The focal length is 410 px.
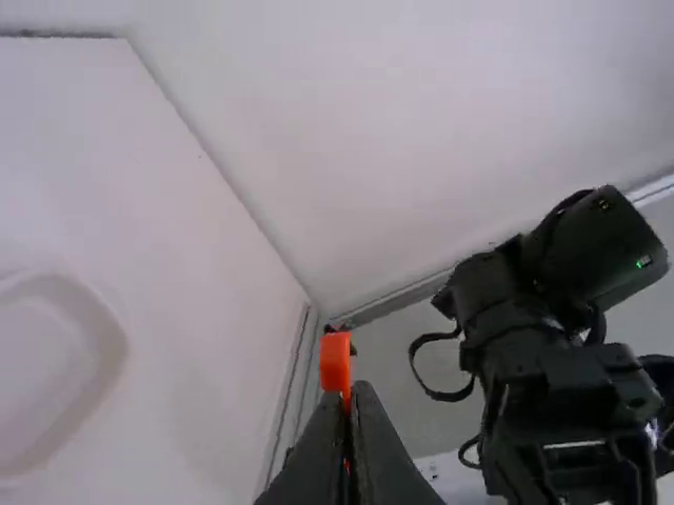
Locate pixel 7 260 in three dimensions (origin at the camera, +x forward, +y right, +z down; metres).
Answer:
(0.417, -0.346, 0.004)

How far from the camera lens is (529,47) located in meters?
0.778

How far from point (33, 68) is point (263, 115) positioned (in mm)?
400

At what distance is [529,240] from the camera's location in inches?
10.42

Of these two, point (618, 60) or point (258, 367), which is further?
point (618, 60)

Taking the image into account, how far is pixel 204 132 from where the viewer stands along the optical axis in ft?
2.920

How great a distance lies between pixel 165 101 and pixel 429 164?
1.861 ft

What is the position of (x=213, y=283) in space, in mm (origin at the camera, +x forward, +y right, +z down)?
(718, -232, 47)

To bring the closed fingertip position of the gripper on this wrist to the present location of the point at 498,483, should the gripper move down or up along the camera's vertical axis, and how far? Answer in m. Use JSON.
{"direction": "down", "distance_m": 0.076}

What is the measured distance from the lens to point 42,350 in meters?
0.406

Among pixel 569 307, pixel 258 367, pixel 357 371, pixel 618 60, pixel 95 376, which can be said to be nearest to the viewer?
pixel 569 307

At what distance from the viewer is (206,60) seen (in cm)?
82.5

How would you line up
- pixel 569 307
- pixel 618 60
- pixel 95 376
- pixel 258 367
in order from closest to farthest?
pixel 569 307, pixel 95 376, pixel 258 367, pixel 618 60

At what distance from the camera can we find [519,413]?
203 mm

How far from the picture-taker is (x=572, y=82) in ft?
2.629

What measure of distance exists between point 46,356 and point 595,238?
0.489 meters

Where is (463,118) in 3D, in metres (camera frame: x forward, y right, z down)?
(0.842, 0.242, -0.284)

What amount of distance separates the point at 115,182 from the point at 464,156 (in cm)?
66.3

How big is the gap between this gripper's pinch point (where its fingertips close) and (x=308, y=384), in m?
0.743

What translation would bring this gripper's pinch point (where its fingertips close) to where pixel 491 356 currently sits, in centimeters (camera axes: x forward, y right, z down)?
(13.4, 8.1, 2.1)

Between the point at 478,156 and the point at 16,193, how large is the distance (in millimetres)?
788

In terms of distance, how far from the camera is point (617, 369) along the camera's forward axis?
190 mm

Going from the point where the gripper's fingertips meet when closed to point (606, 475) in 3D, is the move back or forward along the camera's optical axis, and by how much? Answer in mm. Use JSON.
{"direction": "forward", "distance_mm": 95}

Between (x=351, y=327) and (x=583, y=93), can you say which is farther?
(x=351, y=327)

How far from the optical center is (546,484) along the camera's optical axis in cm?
18.7

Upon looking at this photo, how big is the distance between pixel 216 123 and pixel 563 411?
86.3cm
